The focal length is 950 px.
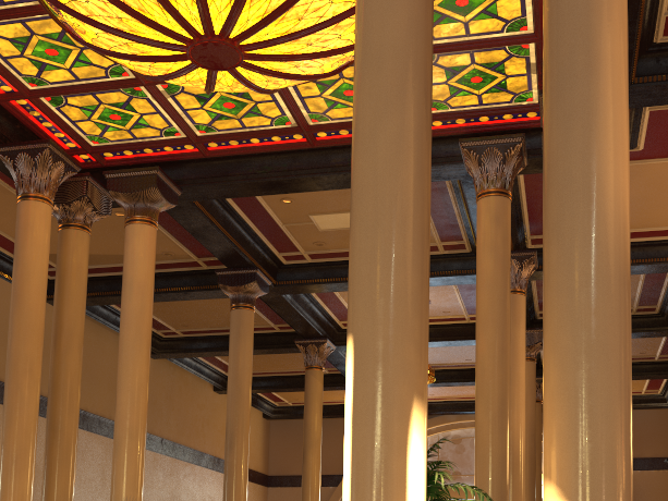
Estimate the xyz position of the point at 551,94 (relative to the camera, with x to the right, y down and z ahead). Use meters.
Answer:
(0.89, -0.63, 4.14)

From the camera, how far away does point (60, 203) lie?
11.1m

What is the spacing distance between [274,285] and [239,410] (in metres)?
2.22

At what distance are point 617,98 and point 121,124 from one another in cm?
747

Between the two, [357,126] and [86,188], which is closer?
[357,126]

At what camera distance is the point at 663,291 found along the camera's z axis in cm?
1570

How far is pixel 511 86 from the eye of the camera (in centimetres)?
972

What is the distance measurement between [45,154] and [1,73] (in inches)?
39.5

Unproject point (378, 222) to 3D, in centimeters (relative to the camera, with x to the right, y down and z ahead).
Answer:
(18, -11, 407)

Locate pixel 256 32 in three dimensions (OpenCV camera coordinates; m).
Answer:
(-0.62, -1.63, 7.89)

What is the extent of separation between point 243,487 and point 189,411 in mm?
8291

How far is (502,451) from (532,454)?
7.57 metres

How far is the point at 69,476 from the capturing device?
10242 millimetres

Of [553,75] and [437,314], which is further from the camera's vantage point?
[437,314]

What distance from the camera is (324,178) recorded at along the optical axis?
11105 millimetres

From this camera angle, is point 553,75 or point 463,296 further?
point 463,296

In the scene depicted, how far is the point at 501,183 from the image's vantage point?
10046 millimetres

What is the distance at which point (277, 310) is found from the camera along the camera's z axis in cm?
1616

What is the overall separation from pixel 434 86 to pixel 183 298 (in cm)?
714

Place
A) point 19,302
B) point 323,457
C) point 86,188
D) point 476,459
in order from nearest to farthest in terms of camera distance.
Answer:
1. point 476,459
2. point 19,302
3. point 86,188
4. point 323,457

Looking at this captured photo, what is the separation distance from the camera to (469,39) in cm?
899

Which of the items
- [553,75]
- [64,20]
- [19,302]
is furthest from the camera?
[19,302]

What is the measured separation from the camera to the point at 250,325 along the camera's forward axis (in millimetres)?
14030
